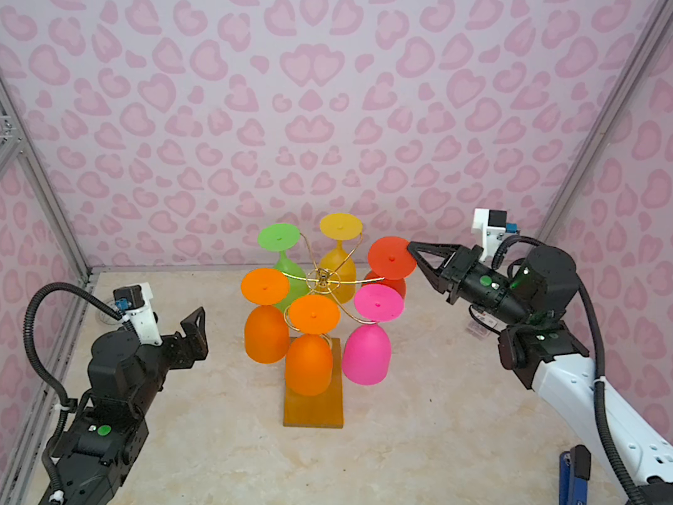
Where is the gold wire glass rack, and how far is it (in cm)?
(299, 411), 94.7 cm
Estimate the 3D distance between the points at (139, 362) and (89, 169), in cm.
65.2
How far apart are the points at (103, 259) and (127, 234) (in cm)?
12.1
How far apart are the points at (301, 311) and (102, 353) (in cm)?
28.4
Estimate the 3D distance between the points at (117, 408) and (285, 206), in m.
0.691
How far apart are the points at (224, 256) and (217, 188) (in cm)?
20.7
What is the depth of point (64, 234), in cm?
114.2
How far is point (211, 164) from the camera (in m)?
1.039
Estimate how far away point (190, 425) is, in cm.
96.0
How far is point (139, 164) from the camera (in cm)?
103.6
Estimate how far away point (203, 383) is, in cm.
101.5
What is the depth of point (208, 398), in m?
0.991
